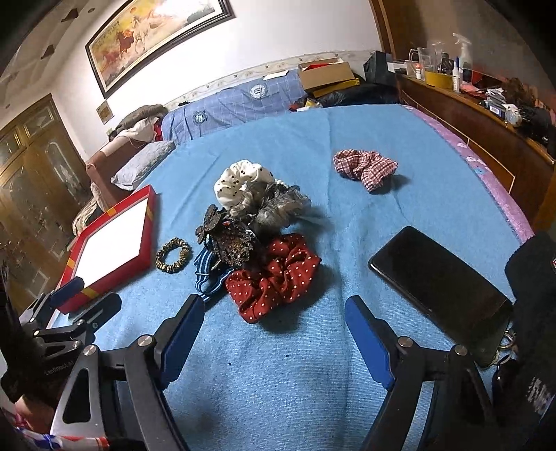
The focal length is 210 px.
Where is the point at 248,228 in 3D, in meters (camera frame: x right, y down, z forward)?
(-0.024, -0.011, 0.203)

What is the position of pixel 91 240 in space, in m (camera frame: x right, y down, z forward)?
(-0.487, 0.002, 0.415)

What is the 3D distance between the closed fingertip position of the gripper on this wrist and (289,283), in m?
0.061

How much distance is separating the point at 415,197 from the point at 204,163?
1.574 ft

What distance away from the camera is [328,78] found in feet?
3.317

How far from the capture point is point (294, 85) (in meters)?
1.291

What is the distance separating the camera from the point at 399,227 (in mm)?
219

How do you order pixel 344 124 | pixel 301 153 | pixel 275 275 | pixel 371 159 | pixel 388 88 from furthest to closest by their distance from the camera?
pixel 388 88 → pixel 344 124 → pixel 301 153 → pixel 371 159 → pixel 275 275

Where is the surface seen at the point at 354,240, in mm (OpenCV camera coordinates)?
(90, 1, 227)

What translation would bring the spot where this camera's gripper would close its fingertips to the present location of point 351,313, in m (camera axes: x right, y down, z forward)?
(0.040, 0.002, -0.027)

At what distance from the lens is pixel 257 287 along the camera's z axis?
0.637 feet

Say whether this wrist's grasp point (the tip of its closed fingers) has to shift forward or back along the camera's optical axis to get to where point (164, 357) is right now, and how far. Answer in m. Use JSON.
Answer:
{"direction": "back", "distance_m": 0.067}

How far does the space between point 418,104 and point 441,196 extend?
30.56 inches

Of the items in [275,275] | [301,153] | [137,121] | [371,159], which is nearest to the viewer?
[275,275]

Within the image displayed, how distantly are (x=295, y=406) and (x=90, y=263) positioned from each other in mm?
477

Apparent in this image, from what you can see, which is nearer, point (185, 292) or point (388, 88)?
point (185, 292)

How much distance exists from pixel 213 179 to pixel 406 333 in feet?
1.383

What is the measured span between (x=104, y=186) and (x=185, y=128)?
0.917 m

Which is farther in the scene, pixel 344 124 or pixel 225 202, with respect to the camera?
pixel 344 124

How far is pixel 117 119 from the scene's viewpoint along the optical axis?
6.221 feet

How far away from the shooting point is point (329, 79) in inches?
39.78

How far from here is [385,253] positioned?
19.6cm

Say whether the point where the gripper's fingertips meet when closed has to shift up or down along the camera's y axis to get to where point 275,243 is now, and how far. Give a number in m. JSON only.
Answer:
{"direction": "up", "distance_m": 0.033}

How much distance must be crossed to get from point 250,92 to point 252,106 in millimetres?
140

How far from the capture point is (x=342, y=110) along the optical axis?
537 mm

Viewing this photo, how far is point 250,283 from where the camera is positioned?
0.191 m

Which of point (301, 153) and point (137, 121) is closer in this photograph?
point (301, 153)
